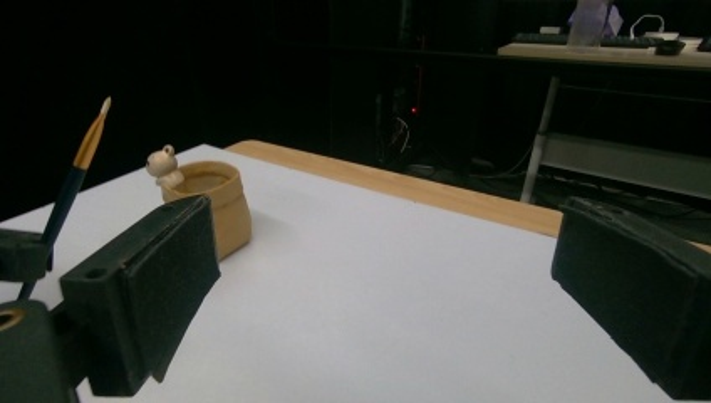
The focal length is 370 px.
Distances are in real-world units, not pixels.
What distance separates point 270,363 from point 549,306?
22.0 centimetres

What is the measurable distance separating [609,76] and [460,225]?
79.2 cm

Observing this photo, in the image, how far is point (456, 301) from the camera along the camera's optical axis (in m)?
0.299

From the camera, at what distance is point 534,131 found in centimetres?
151.4

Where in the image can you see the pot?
(213,205)

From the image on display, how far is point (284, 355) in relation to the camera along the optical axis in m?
0.259

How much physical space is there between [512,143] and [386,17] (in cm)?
76.3

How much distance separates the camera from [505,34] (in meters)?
1.442

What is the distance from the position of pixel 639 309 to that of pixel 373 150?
165.8 centimetres

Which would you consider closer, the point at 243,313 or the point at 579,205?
the point at 579,205

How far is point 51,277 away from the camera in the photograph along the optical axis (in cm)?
33.6

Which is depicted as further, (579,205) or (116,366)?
(579,205)

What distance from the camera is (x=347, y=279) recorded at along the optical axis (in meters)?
0.326

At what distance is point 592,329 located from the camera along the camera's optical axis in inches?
10.60

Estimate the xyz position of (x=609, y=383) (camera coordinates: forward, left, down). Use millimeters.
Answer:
(232, -164, 117)

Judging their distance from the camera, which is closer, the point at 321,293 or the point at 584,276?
the point at 584,276

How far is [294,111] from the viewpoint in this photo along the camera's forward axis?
1563mm

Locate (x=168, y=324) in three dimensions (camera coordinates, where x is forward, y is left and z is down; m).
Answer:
(0.072, 0.037, 0.024)
